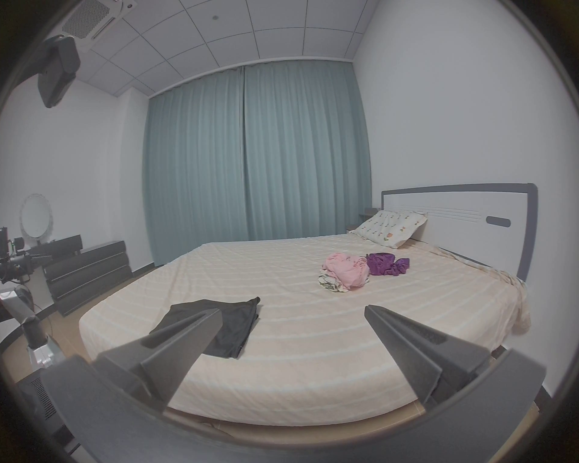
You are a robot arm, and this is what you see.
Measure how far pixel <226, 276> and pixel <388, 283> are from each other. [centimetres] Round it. 81
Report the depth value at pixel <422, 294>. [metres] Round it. 0.48
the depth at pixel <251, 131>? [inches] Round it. 69
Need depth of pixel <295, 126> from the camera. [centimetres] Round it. 175
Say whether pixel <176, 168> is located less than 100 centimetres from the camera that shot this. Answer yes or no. no
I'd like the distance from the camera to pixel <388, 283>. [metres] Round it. 0.61
